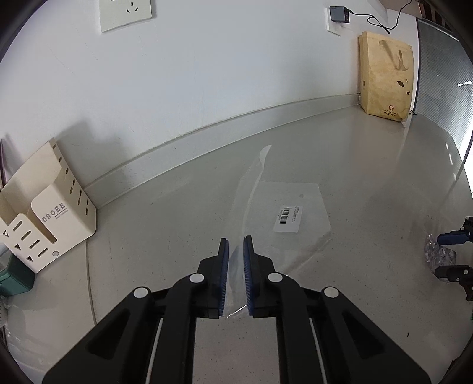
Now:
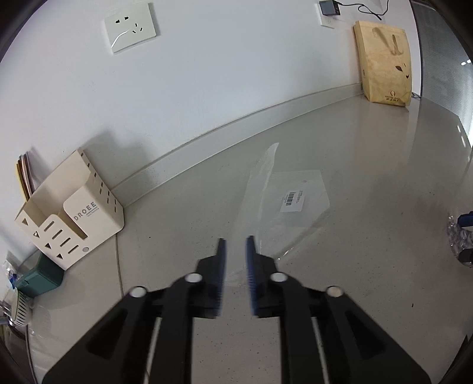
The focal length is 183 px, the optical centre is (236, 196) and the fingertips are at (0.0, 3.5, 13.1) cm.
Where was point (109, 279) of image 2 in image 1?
[79, 286]
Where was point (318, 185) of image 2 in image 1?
[316, 201]
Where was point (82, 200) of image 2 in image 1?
[50, 200]
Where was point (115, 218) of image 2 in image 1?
[85, 222]
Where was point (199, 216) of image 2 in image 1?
[180, 227]
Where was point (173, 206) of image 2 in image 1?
[150, 212]
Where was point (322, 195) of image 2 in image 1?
[320, 213]
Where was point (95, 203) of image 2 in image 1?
[64, 204]
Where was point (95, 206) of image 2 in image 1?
[64, 207]
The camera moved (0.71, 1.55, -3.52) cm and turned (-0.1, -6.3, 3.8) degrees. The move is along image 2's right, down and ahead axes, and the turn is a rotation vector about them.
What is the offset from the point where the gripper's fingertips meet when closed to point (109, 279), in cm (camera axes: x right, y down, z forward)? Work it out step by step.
Match in image 1: (79, 286)
Lens distortion: too large to triangulate
Depth: about 21.8 cm
Right of the camera: about -20.3 cm
Down from the camera: about 13.2 cm
From the fingertips = (right, down, depth) - fingertips = (-20.3, 13.2, 21.8) - (0.0, 3.5, 13.1) = (-20.3, 9.7, 8.7) cm
Would the fingertips close on that exact spot? no
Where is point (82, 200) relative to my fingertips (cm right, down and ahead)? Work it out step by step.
Match in image 1: (50, 200)
Lens distortion: too large to triangulate
Depth: about 22.0 cm
Right of the camera: about -25.2 cm
Down from the camera: about 0.7 cm
From the fingertips = (right, down, depth) - fingertips = (-25.2, 0.7, 22.0) - (0.0, 3.5, 13.1) = (-25.2, -2.8, 8.9) cm
Would the fingertips close on that exact spot? no
